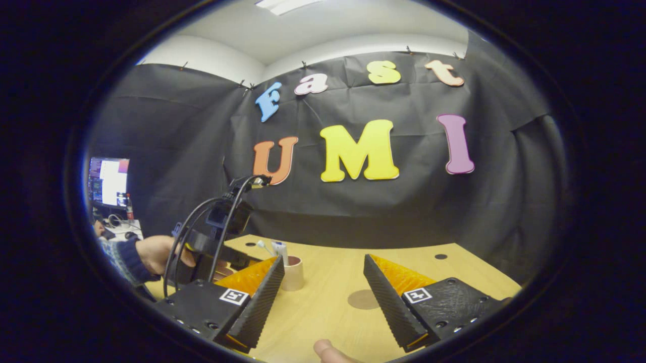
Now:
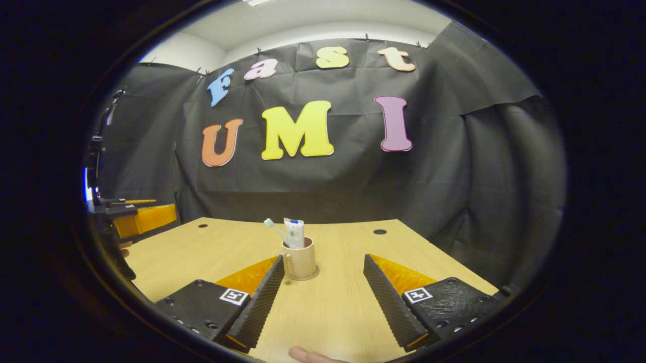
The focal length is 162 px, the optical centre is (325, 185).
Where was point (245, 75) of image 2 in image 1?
[295, 90]
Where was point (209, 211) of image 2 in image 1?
[260, 231]
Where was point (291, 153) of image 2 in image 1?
[354, 176]
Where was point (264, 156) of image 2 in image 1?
[324, 178]
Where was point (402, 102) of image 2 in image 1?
[462, 120]
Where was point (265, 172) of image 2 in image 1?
[325, 194]
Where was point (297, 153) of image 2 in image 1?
[360, 176]
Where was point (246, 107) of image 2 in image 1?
[301, 124]
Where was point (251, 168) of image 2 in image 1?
[308, 189]
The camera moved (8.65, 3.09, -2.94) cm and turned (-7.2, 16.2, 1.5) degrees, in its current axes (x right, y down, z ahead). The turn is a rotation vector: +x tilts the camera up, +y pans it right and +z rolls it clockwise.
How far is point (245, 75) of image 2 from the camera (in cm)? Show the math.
In image 1: (295, 90)
Lens distortion: too large to triangulate
Estimated depth ≈ 75.7 cm
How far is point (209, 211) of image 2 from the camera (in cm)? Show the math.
In image 1: (260, 231)
Lens distortion: too large to triangulate
Estimated depth ≈ 82.5 cm
